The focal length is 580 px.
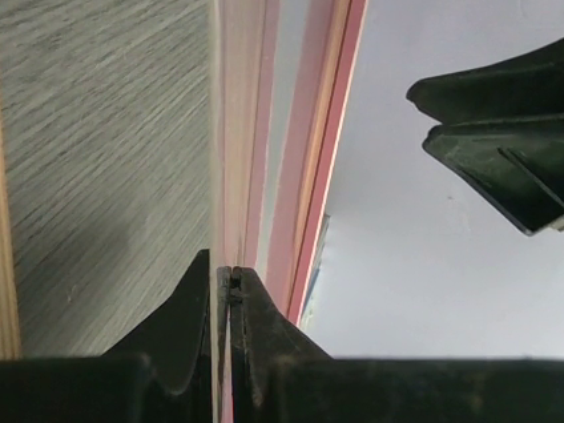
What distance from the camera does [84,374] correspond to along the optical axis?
33 mm

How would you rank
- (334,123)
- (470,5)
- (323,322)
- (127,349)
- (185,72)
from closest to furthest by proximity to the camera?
(127,349) → (185,72) → (334,123) → (470,5) → (323,322)

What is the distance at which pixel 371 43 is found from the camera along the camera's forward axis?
1.913 ft

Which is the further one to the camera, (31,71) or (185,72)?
(185,72)

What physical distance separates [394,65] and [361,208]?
181mm

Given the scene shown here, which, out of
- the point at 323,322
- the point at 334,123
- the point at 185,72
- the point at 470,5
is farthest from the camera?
the point at 323,322

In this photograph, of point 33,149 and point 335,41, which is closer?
point 33,149

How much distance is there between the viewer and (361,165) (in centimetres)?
66.4

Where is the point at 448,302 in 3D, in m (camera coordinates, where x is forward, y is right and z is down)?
(0.743, 0.209, 0.115)

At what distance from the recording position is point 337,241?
0.735 m

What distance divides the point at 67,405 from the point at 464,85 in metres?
0.302

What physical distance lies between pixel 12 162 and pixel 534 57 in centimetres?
28.7

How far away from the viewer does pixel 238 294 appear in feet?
0.385

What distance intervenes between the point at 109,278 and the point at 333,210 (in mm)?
581

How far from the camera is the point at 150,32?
125 mm

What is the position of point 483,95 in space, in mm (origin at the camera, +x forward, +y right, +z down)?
(308, 105, -61)

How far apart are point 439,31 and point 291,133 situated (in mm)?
315

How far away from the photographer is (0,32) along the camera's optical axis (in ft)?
0.262

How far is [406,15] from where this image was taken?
1.842ft

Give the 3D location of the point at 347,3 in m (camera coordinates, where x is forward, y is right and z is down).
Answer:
(0.331, 0.037, -0.120)

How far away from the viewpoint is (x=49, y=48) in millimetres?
92

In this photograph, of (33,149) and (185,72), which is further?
(185,72)

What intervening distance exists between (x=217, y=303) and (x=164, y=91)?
59 mm
